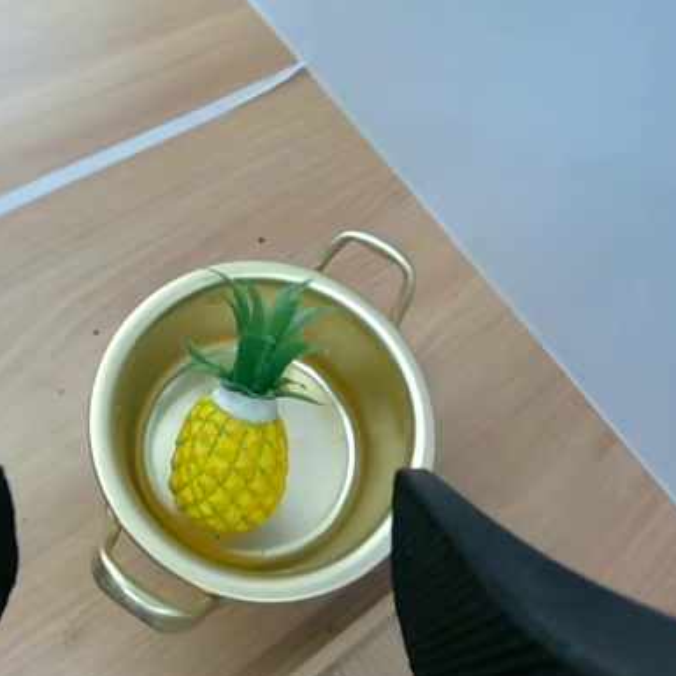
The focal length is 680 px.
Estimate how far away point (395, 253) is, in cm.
36.4
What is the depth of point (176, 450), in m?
0.340
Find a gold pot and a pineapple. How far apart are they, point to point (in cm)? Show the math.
Gold pot: at (371, 431), depth ≈ 38.1 cm
Pineapple: at (230, 448), depth ≈ 32.1 cm
Gap across the image ≈ 7.4 cm
Depth gap = 38.1 − 32.1 = 6.0 cm
Distance = √(gap across the image² + depth gap²) = √(7.4² + 6.0²) = 9.5 cm
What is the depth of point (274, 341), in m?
0.331
